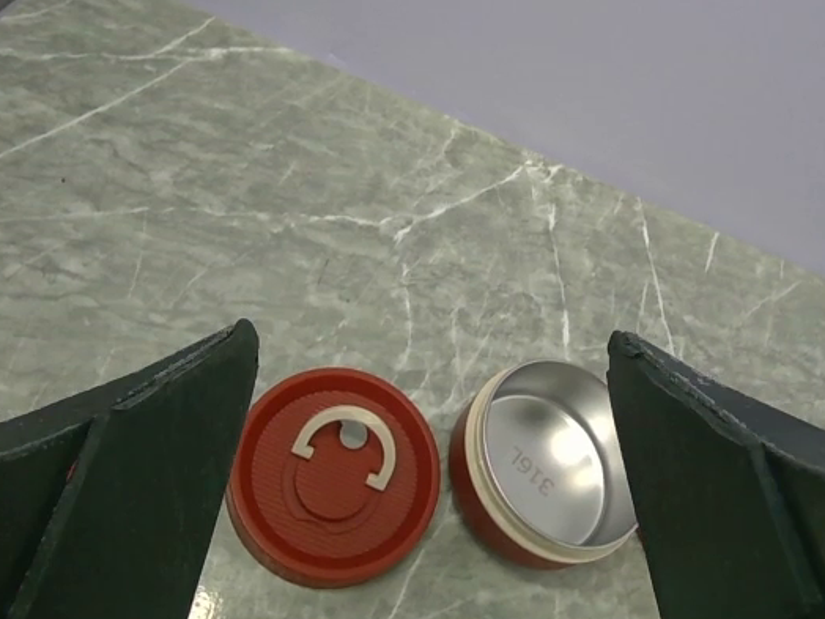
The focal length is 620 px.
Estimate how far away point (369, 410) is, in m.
0.36
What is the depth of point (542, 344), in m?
0.46
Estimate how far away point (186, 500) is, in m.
0.11
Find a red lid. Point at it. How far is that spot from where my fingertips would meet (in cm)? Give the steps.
Where the fingertips would meet: pixel (429, 342), depth ≈ 14.9 cm
Red lid: pixel (332, 493), depth ≈ 32.5 cm
Forward = object depth − fingertip depth = 32.5 − 14.9 = 17.6 cm
Right of the fingertips ≈ -5.8 cm
Down from the fingertips ≈ 10.1 cm
Distance = √(forward² + right² + down²) = √(17.6² + (-5.8)² + 10.1²) = 21.1 cm
